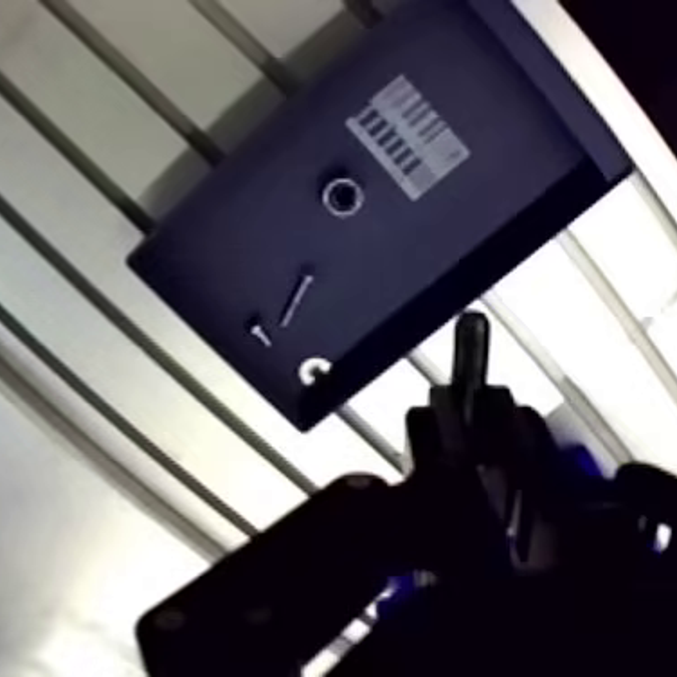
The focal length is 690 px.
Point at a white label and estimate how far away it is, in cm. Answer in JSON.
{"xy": [413, 132], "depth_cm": 30.9}
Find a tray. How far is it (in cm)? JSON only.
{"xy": [488, 170], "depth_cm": 31.7}
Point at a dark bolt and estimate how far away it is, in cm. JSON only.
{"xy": [470, 352], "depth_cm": 17.4}
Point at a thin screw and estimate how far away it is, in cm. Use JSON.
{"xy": [292, 301], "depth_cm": 34.0}
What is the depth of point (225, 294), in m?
0.34
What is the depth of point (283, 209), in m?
0.33
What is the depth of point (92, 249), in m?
0.34
